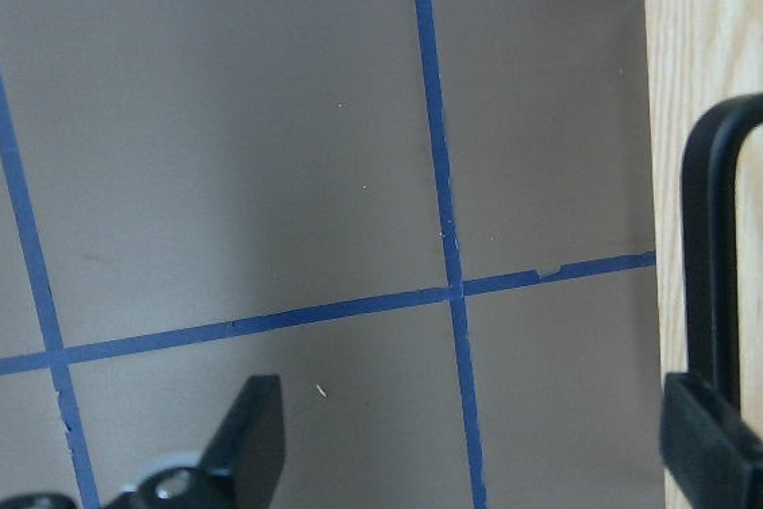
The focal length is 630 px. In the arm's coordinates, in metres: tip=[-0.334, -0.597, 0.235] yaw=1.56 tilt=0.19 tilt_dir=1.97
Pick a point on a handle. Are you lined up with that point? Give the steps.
Handle: pixel (719, 254)
Going straight down, the gripper lands at: (386, 255)
Offset right in the picture ≈ 0.073 m
Offset up in the picture ≈ 0.031 m
Picture right, in the arm's axes = (cos(yaw), sin(yaw)) = (cos(1.56), sin(1.56)) = (0.011, 1.000)
Picture up, in the arm's axes = (-sin(yaw), cos(yaw)) = (-1.000, 0.011)
Move = offset right × picture right + offset up × picture up = 0.073 × (0.011, 1.000) + 0.031 × (-1.000, 0.011) = (-0.030, 0.073) m
Target = tip + move = (-0.334, -0.597) + (-0.030, 0.073) = (-0.364, -0.524) m
Length of the move = √((-0.030)² + 0.073²) = 0.079 m
Lined up (within 0.02 m)? 0.079 ≥ 0.02, so no
